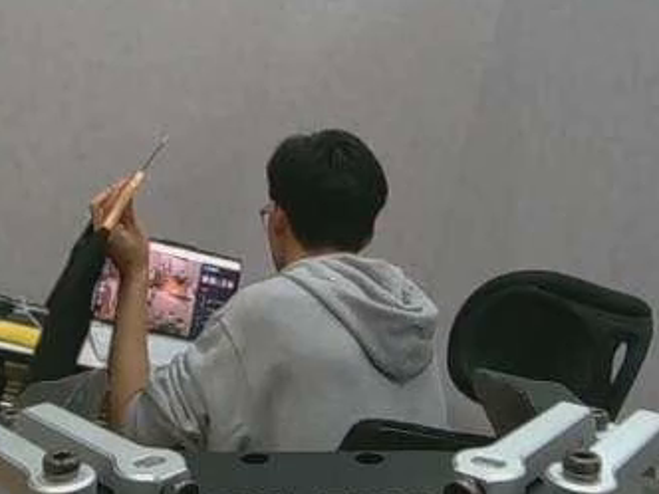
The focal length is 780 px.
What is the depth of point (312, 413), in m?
1.010
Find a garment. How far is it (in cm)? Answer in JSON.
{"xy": [318, 348], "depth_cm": 103.2}
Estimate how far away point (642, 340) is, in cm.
81.3
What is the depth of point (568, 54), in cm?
188.0
